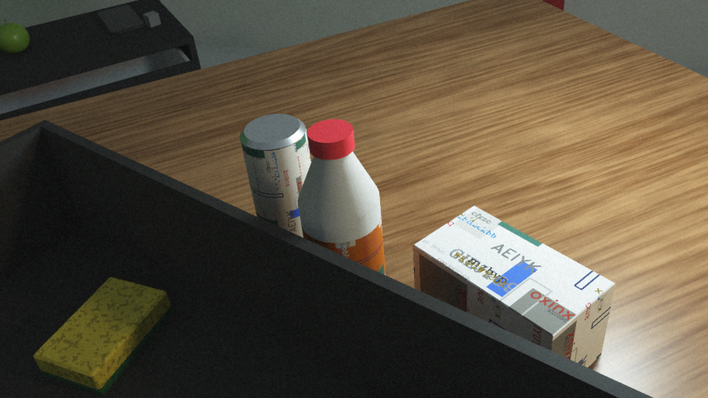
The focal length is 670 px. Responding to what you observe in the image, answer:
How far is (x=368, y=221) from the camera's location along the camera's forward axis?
0.46 metres

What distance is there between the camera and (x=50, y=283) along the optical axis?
60.3cm

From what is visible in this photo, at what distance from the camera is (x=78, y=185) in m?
0.61

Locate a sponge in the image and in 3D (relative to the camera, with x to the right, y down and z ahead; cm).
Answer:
[104,335], at (-19.1, 10.4, 51.2)

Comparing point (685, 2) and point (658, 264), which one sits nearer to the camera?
point (658, 264)

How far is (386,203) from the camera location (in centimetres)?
66.2

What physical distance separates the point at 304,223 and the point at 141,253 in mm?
217

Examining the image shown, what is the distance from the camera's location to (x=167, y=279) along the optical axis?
23.41 inches

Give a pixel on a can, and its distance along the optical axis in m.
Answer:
(276, 167), 0.523 m

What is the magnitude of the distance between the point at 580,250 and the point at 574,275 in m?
0.14

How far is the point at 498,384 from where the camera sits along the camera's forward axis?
0.38m

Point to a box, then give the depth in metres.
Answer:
(515, 284), 0.453 metres

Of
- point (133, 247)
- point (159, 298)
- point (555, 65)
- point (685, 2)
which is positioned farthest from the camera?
point (685, 2)

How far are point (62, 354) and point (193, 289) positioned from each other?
116 millimetres

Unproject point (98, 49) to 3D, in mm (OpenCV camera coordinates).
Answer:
(-504, -295, 1319)

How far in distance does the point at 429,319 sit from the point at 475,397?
5.8 cm

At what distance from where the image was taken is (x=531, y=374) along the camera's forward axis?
35.3 cm

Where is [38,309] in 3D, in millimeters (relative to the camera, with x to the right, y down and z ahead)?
(-273, 95, 578)

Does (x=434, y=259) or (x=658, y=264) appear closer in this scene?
(x=434, y=259)

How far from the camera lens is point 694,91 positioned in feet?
2.58
